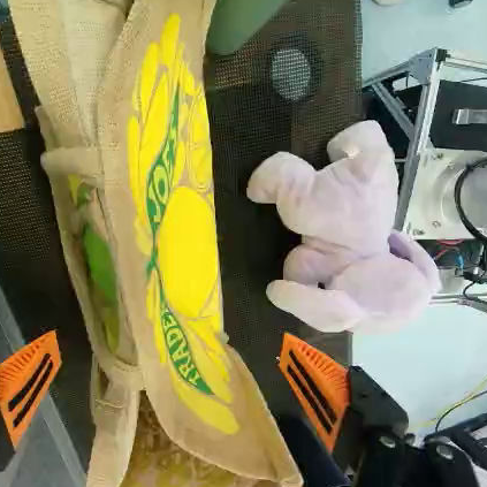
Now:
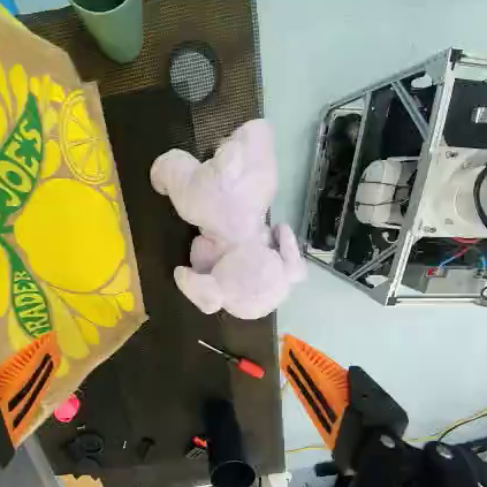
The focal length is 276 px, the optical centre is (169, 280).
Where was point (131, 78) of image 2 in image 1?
[232, 72]
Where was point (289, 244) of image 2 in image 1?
[422, 255]
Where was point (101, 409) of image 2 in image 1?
hidden
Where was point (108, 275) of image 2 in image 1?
[207, 295]
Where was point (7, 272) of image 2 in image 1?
[158, 305]
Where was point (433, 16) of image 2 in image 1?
[434, 28]
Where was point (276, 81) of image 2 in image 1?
hidden
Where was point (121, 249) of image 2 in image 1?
[215, 264]
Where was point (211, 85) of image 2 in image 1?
[307, 85]
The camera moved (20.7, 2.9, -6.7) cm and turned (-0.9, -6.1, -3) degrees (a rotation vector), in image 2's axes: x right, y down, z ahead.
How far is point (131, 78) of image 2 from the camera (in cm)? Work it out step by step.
In image 1: (232, 72)
Lens distortion: small
With the camera's turn undone = (232, 72) rotated by (0.9, 6.1, 3) degrees = (276, 63)
Shift in x = 276 - 131 = 145 px
Pixels from centre = 276 - 169 = 107 px
Depth = (focal length * move right - pixels from centre * move ahead) / shift = (276 * 20.7 - 107 * (-6.7)) / 145 = (5713.2 - (-716.9)) / 145 = 6430.1 / 145 = 44.3 cm
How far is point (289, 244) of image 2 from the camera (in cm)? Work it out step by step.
In image 1: (422, 255)
Lens distortion: small
With the camera's turn undone = (422, 255) rotated by (0.9, 6.1, 3) degrees = (484, 263)
Shift in x = 484 - 289 = 195 px
Pixels from centre = 484 - 169 = 315 px
Depth = (focal length * move right - pixels from centre * move ahead) / shift = (276 * 20.7 - 315 * (-6.7)) / 195 = (5713.2 - (-2110.5)) / 195 = 7823.7 / 195 = 40.1 cm
